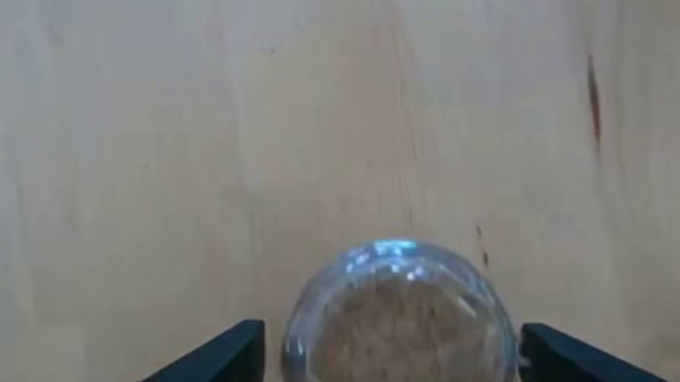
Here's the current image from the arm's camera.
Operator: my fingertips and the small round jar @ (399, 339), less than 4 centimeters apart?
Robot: Yep.
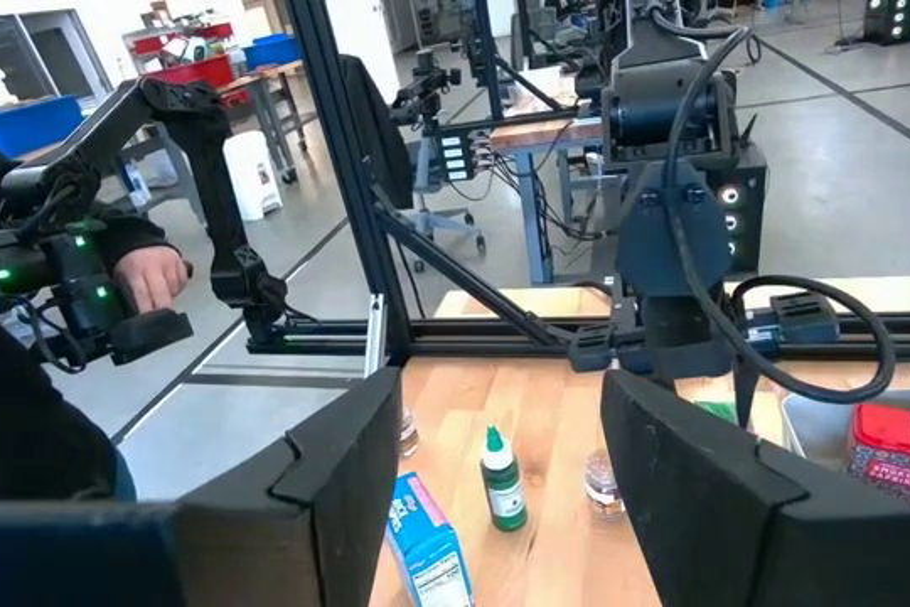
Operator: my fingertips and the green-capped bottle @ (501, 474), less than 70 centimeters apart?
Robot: Yep.
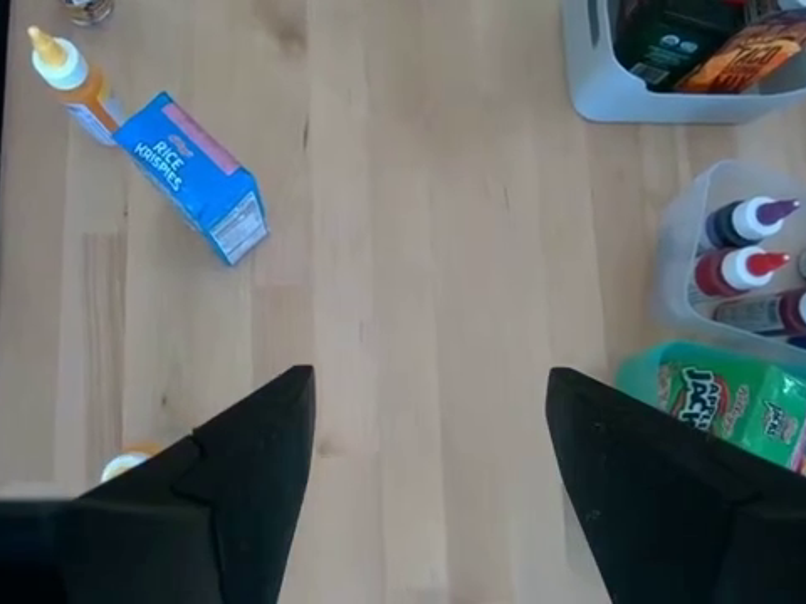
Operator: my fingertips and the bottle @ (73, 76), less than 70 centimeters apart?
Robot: Yep.
